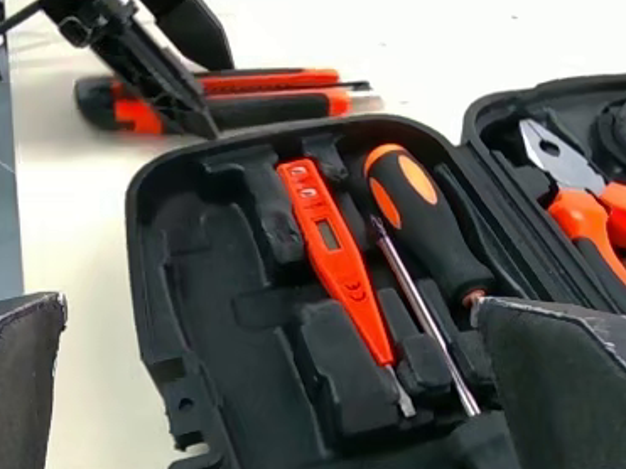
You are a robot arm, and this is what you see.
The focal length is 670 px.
> How much distance separates the camera from the surface at column 211, row 339, in centimeters?
24.0
> How much distance separates the camera from the surface at column 550, row 162, in centimeters?
29.5
> How much distance separates the camera from the surface at column 508, row 245, in centimeters?
25.8
> How much distance separates the camera from the surface at column 439, row 407, in centimeters?
21.8
> How much distance separates the camera from the surface at column 436, row 90, in centimeters?
37.0
> How much distance separates the camera from the surface at column 471, row 395, in centimeters?
21.8
